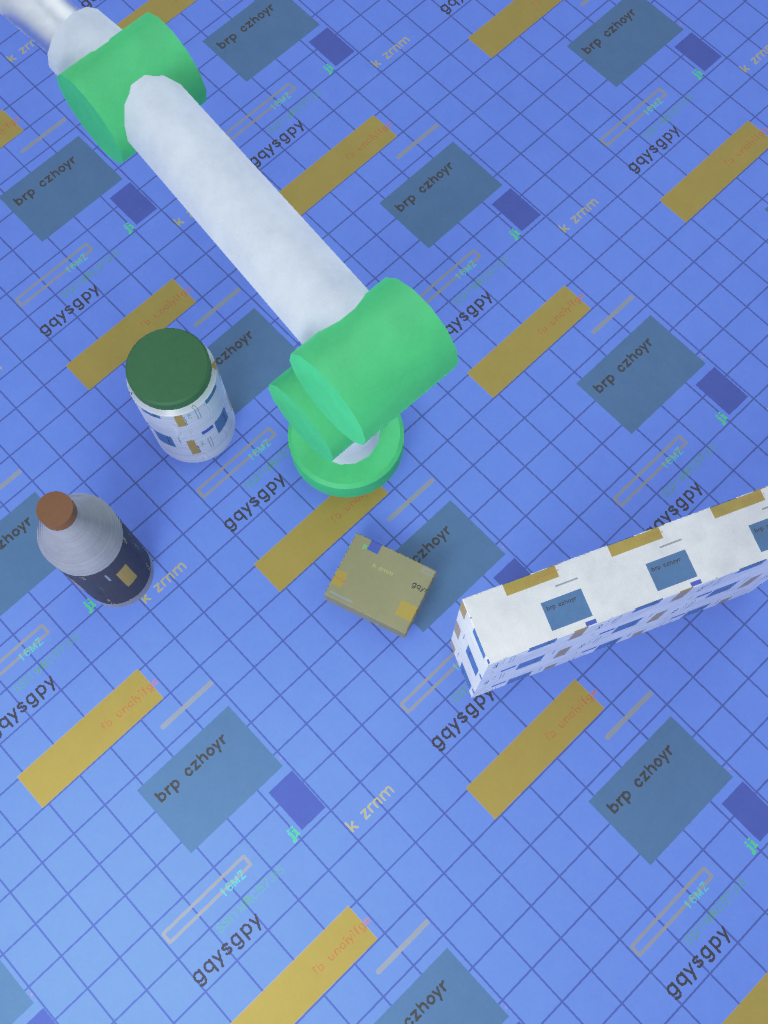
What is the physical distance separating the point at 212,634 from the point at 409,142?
595mm

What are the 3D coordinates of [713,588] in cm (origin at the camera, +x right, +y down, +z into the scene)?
(28.3, 6.6, 94.7)

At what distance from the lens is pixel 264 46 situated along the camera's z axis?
4.218 ft

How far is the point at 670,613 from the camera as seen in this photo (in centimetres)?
100.7

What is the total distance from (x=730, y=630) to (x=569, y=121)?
0.60 metres

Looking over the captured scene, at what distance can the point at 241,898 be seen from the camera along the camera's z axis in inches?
39.85

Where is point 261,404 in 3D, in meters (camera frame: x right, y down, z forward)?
(-0.128, -0.112, 1.155)

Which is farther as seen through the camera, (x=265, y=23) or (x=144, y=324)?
(x=265, y=23)

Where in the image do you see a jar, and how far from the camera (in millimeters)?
(180, 394), 994 millimeters

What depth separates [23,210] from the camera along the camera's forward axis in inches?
48.23

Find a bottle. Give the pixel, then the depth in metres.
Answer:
(93, 548), 0.938 metres

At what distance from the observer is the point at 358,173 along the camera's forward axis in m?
1.24

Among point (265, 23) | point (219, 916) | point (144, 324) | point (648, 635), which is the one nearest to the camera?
point (219, 916)

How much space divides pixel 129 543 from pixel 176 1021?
16.84 inches

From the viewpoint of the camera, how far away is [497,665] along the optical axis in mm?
897

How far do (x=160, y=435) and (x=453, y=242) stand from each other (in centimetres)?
39.2

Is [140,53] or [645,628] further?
[645,628]

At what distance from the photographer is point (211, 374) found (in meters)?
1.01

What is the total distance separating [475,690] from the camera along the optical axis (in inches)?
39.90
